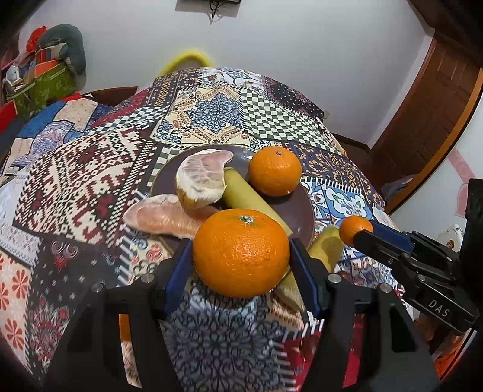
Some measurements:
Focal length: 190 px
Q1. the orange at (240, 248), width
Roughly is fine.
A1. 58 millimeters.

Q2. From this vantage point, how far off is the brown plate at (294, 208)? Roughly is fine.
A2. 232 millimeters.

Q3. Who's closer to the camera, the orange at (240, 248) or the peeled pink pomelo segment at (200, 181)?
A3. The orange.

